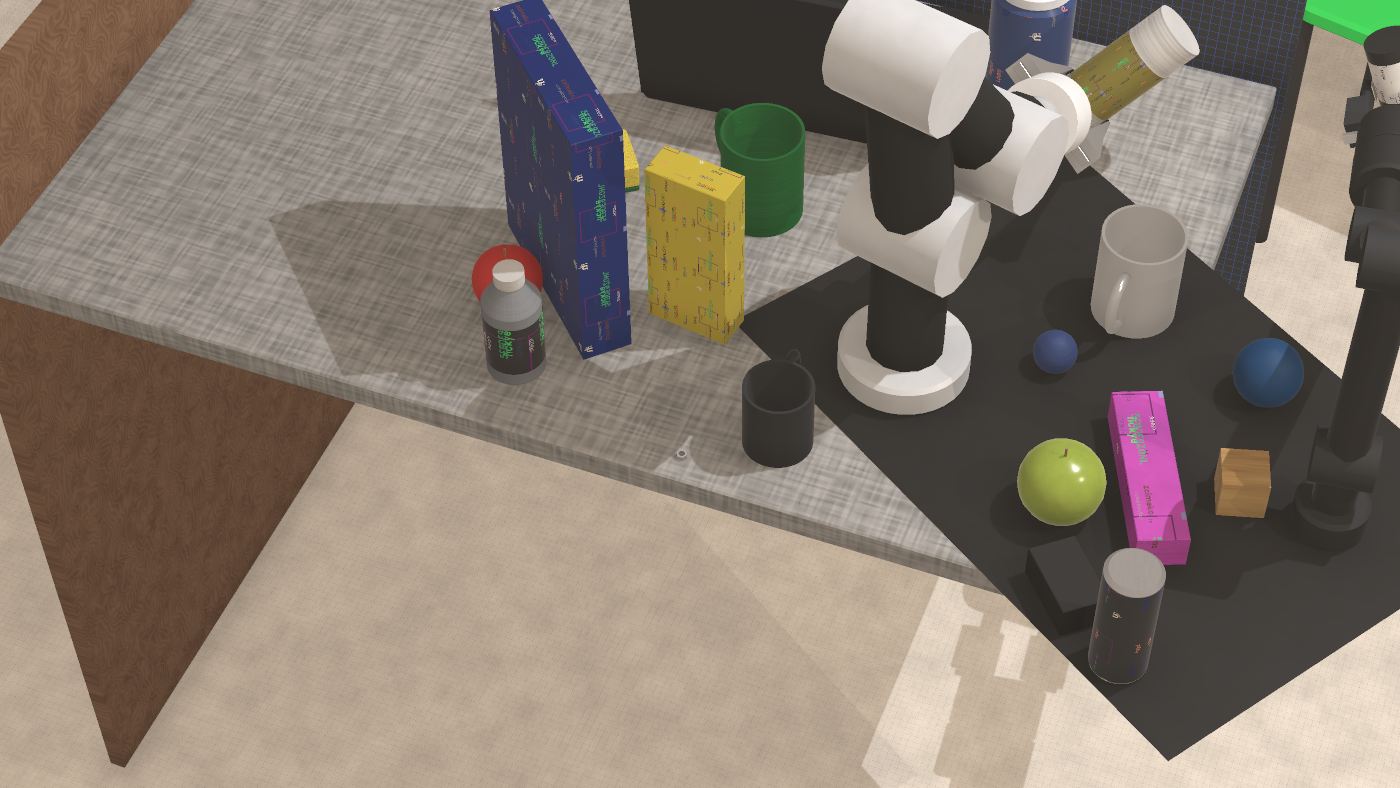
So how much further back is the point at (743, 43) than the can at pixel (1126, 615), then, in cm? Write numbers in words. forty-six centimetres
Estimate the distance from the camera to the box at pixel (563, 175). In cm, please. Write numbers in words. two hundred forty-one centimetres
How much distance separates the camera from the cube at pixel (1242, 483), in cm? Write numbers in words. two hundred forty centimetres
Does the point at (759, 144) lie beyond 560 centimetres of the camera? no
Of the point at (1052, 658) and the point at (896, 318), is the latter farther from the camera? no
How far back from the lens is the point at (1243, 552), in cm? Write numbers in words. two hundred forty centimetres
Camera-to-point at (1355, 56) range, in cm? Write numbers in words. four hundred eighteen centimetres
